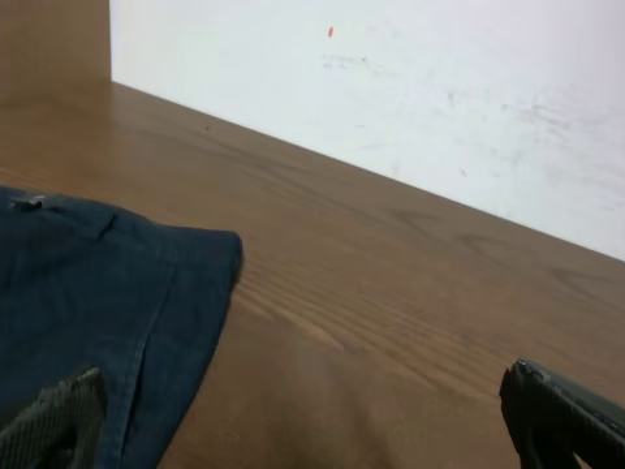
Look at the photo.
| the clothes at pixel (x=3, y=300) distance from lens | 27 centimeters |
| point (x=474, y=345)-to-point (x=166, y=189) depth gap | 10 centimeters |
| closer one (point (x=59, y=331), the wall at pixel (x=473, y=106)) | point (x=59, y=331) |
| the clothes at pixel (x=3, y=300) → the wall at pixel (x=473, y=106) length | 54 centimeters |
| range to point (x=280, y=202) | 50 centimeters |
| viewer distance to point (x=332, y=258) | 43 centimeters |
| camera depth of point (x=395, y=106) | 58 centimeters |
